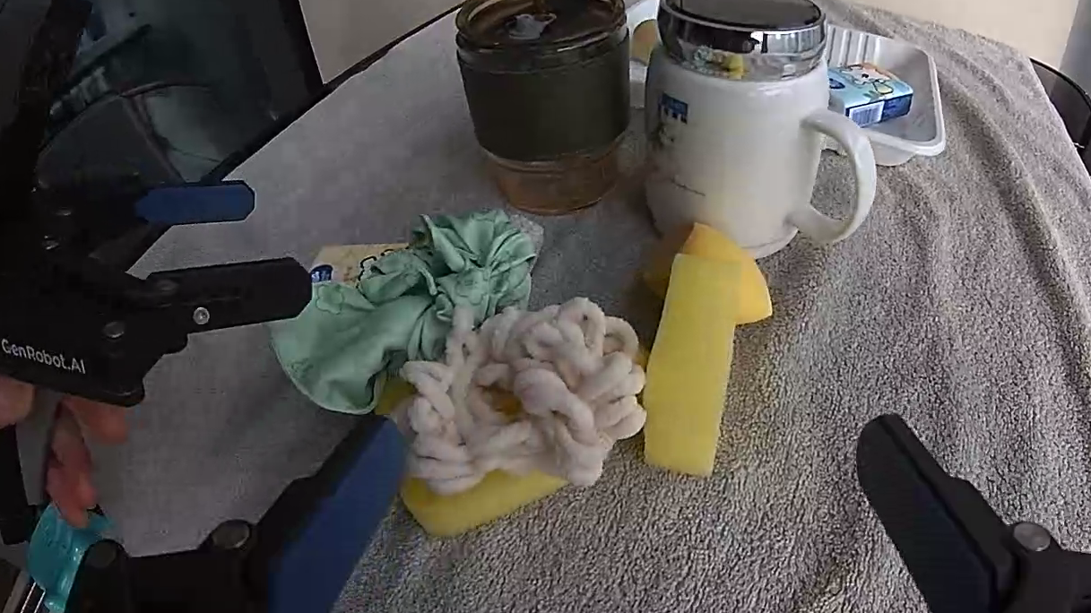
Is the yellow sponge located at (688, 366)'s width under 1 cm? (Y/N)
N

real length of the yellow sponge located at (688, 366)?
Around 8 cm long.

